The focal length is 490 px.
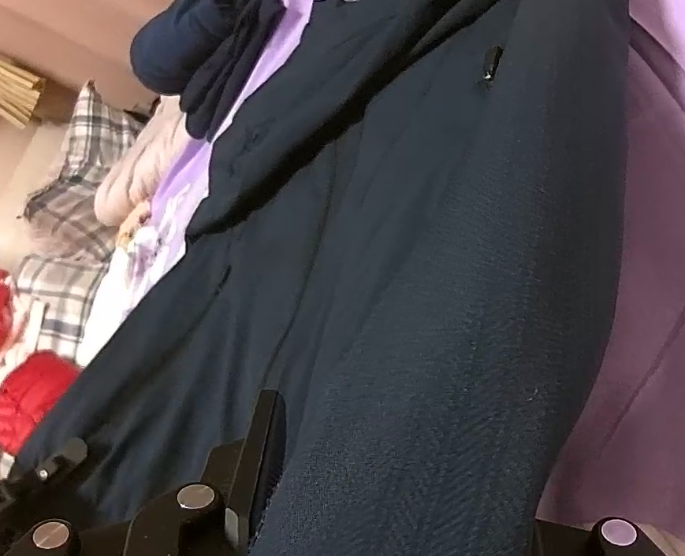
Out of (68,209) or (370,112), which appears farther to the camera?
(68,209)

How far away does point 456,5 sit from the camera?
0.902ft

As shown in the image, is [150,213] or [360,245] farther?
[150,213]

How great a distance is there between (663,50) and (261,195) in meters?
0.359

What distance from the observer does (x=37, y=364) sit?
2.780 ft

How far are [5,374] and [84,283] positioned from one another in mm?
312

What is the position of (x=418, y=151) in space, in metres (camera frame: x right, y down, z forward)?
(0.041, -0.067, 0.249)

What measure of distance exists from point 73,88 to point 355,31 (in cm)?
173.7

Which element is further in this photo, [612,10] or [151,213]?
[151,213]

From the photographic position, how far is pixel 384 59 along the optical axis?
12.44 inches

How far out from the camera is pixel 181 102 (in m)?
0.867

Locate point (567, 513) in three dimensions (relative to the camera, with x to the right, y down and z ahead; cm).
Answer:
(6.9, 7.2, 12.5)

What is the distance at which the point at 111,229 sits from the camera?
49.72 inches

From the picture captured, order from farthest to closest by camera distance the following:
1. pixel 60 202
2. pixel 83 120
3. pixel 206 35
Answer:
pixel 83 120, pixel 60 202, pixel 206 35

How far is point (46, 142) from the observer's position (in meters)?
1.605

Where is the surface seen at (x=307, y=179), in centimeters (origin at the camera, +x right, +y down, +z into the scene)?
(-2.8, -7.9, 38.5)

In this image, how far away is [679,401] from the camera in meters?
0.112

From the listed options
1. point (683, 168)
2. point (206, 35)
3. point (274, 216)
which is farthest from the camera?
point (206, 35)

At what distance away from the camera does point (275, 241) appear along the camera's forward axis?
372 mm

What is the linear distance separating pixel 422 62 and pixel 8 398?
91.3 centimetres

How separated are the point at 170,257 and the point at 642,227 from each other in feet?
2.305

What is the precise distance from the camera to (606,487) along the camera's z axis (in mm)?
119

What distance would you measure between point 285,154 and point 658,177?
1.020 feet
